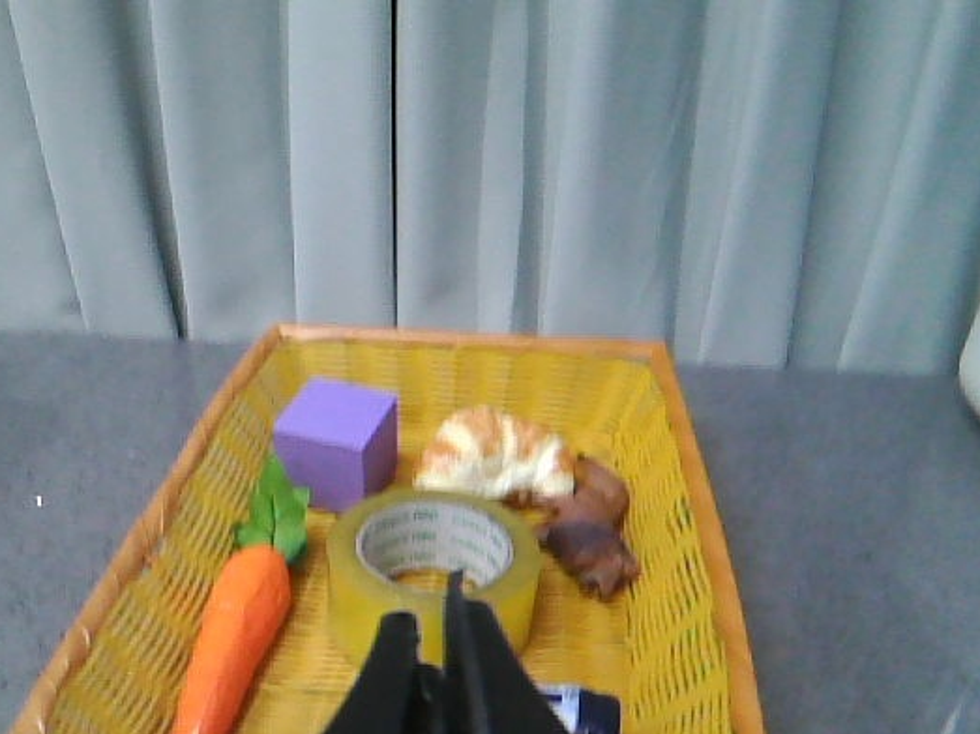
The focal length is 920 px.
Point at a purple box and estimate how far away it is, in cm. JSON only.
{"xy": [336, 440], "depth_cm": 53.6}
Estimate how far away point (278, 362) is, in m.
0.632
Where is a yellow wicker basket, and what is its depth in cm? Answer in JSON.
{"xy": [109, 618], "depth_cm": 42.6}
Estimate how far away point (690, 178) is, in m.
0.726
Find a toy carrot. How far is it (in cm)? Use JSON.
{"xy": [231, 646], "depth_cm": 44.2}
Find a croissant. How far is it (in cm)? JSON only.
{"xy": [493, 455], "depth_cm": 55.7}
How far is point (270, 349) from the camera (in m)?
0.632
